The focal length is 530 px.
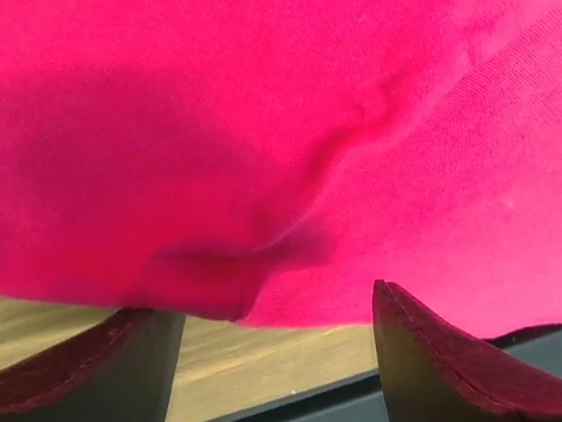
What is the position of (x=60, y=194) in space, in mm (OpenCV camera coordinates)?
(-48, -3, 118)

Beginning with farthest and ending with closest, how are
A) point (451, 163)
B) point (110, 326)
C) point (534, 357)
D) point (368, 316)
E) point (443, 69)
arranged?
point (534, 357) > point (368, 316) > point (451, 163) > point (443, 69) > point (110, 326)

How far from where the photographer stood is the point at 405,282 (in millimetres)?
179

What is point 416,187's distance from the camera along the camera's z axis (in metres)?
0.153

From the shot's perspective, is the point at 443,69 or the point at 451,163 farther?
the point at 451,163

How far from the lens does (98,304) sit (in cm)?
14.0

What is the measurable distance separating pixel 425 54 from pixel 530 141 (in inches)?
2.19

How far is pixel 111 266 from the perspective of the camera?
13.2 cm

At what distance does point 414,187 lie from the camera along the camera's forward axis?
0.153 metres

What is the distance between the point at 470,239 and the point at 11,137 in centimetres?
13.8

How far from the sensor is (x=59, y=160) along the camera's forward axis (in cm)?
11.3

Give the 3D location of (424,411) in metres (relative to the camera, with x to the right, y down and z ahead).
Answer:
(0.024, 0.034, 0.087)

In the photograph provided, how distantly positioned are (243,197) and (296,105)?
0.026 m

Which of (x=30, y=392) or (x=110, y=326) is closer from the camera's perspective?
(x=30, y=392)

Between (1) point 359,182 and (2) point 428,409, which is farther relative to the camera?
(1) point 359,182

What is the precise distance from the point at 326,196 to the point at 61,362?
78 mm

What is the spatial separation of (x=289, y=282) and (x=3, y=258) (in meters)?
0.076

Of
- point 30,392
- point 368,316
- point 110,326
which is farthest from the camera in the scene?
point 368,316

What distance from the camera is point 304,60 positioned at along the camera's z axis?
0.117 m

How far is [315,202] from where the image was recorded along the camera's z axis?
140mm

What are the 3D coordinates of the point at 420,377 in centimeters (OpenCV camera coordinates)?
(2.4, 2.9, 9.0)

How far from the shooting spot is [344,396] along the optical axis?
0.223 metres

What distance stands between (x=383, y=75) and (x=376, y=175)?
3.0 cm
